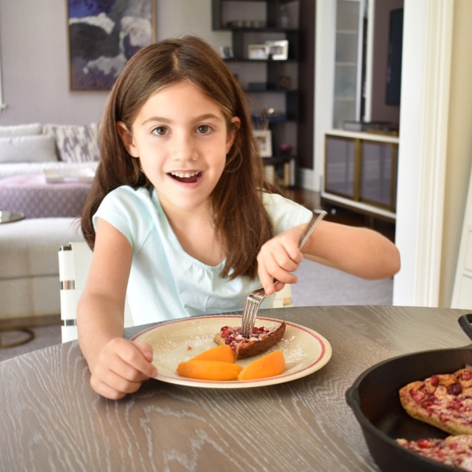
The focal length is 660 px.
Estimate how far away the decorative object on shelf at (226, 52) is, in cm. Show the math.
Endpoints: (219, 52), (233, 52)
Actual size ~ 15.3 cm
Size in the image = 233 - 219 = 14 px
Depth = focal length * actual size / size in the image = 660 * 15.3 / 14 = 721.3 cm
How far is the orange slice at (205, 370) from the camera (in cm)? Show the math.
Endpoints: (177, 368), (240, 372)
Actual size ~ 7.7 cm
Size in the image = sqrt((240 - 177)**2 + (372 - 368)**2) = 63 px
Depth = focal length * actual size / size in the image = 660 * 7.7 / 63 = 80.7 cm
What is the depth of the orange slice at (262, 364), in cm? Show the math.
Endpoints: (237, 378), (285, 360)
Actual size ~ 6.2 cm
Size in the image = sqrt((285 - 237)**2 + (378 - 360)**2) = 51 px
Depth = focal length * actual size / size in the image = 660 * 6.2 / 51 = 80.2 cm
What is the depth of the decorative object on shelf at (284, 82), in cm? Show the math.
Endpoints: (284, 74), (284, 90)
Actual size ~ 18.7 cm
Size in the image = 90 - 74 = 16 px
Depth = focal length * actual size / size in the image = 660 * 18.7 / 16 = 771.4 cm
